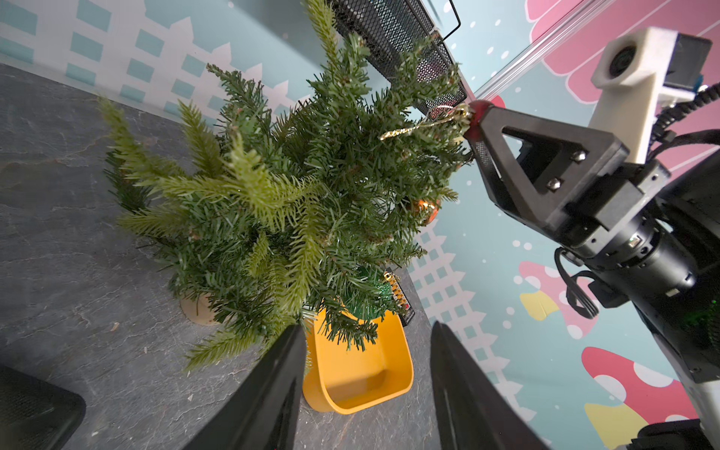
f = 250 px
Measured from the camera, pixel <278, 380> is 7.6 cm away.
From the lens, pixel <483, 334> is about 74.0 cm away.
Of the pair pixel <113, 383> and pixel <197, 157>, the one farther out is pixel <113, 383>.
